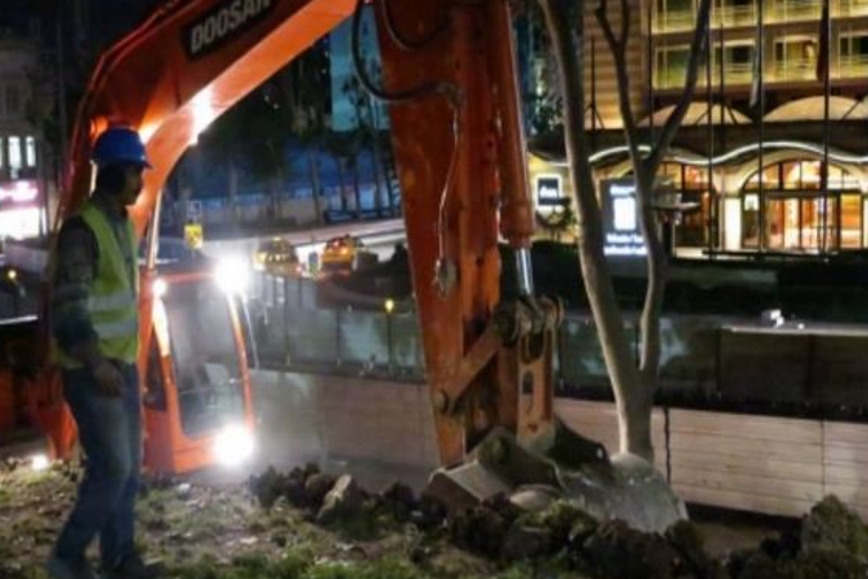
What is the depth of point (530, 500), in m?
6.75
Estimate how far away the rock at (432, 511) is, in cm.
704.7
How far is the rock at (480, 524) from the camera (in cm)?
655.9
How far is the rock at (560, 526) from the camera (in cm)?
645.3
